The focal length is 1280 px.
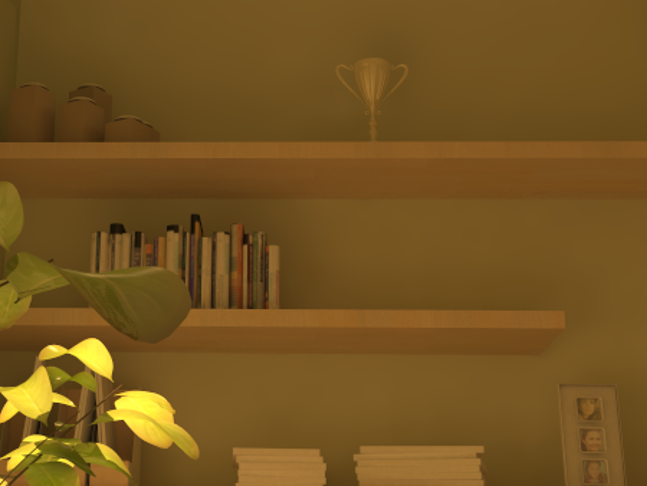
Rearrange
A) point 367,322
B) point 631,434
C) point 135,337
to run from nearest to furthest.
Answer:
point 135,337 < point 367,322 < point 631,434

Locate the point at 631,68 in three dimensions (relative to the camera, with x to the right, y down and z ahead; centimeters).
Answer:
(79, -45, 338)

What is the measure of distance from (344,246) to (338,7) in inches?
25.9

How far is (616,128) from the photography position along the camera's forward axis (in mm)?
3330

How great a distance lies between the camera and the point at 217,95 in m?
3.32

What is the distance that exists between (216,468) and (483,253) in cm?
85

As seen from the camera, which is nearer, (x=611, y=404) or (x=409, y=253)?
(x=611, y=404)

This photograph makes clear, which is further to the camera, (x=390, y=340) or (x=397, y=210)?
(x=397, y=210)

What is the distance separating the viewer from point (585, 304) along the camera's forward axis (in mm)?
3197

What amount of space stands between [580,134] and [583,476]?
91 centimetres

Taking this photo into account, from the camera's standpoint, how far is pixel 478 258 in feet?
10.6

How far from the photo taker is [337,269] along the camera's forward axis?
320 cm

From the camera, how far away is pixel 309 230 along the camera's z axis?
10.6 ft

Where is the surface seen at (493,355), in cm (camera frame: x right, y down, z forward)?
(41, 28, 315)

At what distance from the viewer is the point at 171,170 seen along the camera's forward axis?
3.03 meters

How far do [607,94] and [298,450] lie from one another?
4.20 feet

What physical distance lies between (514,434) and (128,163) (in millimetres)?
1126

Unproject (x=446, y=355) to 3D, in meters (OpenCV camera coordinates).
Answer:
(0.30, 0.28, 3.15)

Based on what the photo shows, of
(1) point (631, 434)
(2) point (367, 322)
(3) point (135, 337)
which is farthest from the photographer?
(1) point (631, 434)

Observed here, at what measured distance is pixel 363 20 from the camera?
3.40m

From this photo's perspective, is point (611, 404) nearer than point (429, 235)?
Yes

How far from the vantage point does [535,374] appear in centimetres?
314

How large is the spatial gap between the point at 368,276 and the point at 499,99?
23.0 inches
